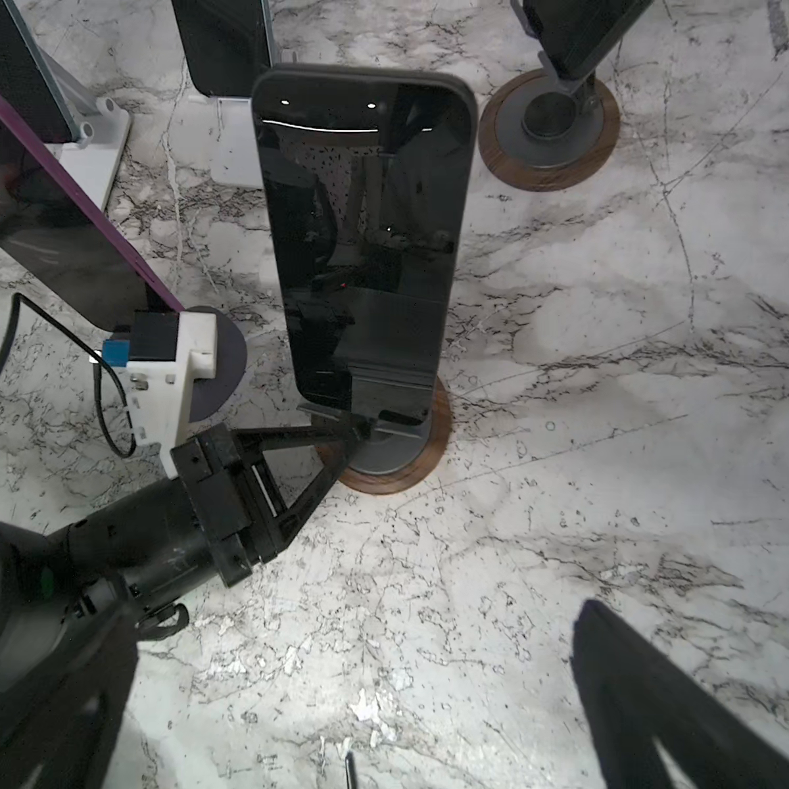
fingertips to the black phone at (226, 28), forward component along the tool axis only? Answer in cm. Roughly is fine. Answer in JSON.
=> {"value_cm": 31}
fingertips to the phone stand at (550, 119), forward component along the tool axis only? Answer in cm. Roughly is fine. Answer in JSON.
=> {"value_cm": 30}
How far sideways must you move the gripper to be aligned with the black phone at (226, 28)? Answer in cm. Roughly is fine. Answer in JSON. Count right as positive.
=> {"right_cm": -9}
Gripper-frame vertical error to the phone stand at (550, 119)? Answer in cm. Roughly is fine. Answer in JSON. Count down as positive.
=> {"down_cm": -10}
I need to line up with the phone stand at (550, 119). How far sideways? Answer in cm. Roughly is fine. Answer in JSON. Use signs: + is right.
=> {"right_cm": 14}
